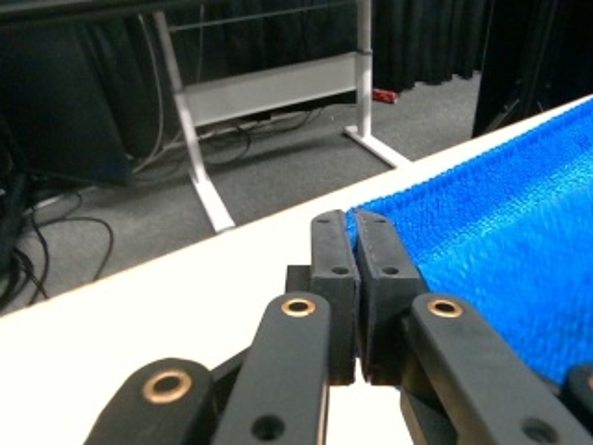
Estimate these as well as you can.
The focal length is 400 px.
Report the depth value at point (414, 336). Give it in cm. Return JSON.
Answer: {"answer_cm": 7.1}
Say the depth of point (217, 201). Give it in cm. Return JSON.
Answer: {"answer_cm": 145.3}
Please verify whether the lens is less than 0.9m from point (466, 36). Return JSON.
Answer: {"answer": false}
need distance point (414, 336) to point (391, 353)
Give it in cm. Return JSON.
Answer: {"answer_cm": 1.2}
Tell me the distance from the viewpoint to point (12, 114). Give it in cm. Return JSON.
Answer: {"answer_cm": 144.1}
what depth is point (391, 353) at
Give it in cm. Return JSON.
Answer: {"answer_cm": 8.1}
